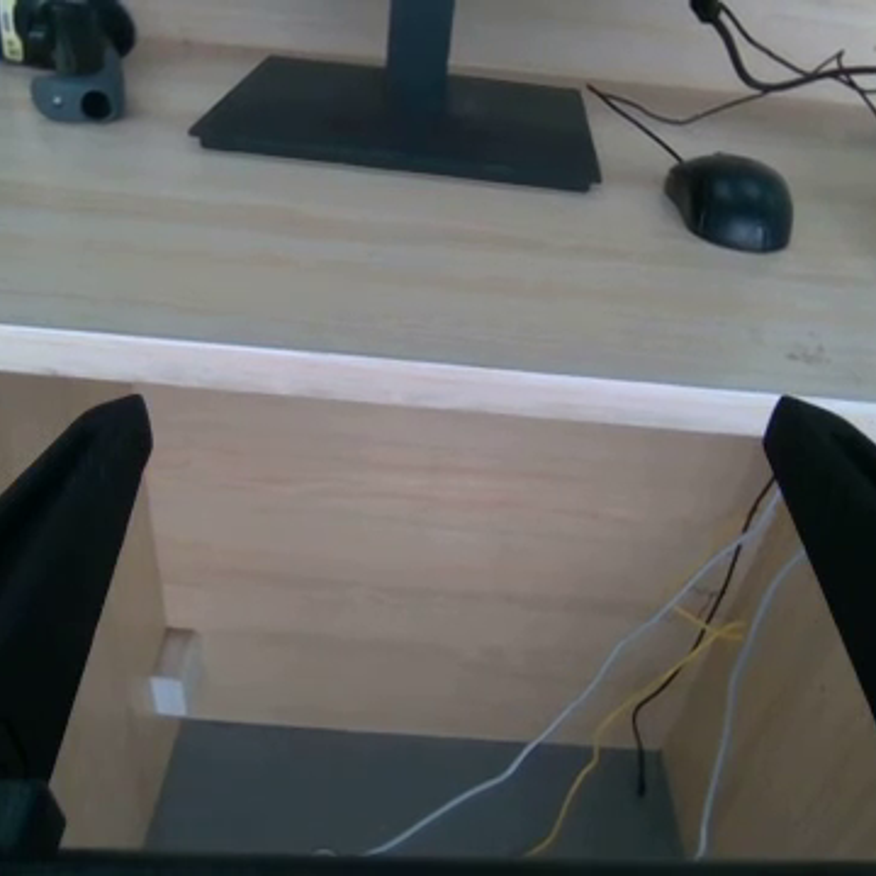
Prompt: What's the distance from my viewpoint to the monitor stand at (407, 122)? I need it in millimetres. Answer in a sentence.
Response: The monitor stand at (407, 122) appears at a camera distance of 458 millimetres.

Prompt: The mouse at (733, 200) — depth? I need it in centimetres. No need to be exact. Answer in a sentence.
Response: Relative to the camera, the mouse at (733, 200) sits at a depth of 37 centimetres.

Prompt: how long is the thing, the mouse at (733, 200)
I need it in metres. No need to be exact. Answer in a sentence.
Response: Along its longest axis, the mouse at (733, 200) measures 0.07 metres.

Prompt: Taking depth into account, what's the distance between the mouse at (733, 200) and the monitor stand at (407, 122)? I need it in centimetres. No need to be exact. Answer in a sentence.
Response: A string stretched from the mouse at (733, 200) to the monitor stand at (407, 122) would measure 19 centimetres.

